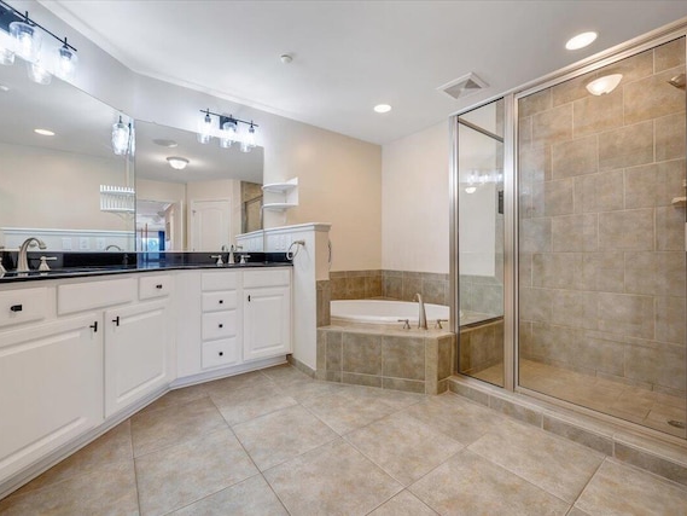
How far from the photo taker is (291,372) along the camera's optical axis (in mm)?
2558

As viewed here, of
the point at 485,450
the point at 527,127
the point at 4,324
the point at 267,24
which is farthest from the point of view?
the point at 527,127

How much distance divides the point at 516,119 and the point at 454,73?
672 millimetres

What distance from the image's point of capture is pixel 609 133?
231 cm

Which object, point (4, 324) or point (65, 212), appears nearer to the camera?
point (4, 324)

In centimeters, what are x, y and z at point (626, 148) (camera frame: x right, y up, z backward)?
(205, 79, -223)

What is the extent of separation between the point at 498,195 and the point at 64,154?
10.2 feet

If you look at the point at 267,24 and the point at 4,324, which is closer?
the point at 4,324

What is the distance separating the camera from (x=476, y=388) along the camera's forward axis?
209cm

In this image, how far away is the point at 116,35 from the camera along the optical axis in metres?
2.04

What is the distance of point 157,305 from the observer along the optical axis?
2.04m

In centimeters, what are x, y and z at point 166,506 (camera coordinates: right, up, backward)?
(-70, -98, -120)

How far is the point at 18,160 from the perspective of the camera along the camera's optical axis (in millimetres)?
1789

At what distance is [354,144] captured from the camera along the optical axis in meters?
3.77

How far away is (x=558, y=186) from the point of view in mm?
2561

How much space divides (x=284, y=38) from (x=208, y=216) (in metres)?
1.57

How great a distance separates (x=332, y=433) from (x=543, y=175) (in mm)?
2598

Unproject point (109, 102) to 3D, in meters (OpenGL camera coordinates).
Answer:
(-1.75, 1.16, -2.28)

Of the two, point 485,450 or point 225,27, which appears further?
point 225,27

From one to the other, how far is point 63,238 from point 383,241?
3.07 meters

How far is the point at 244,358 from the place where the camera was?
2.44 m

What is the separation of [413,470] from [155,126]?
307cm

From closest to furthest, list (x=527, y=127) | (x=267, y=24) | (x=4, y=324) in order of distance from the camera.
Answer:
(x=4, y=324) < (x=267, y=24) < (x=527, y=127)
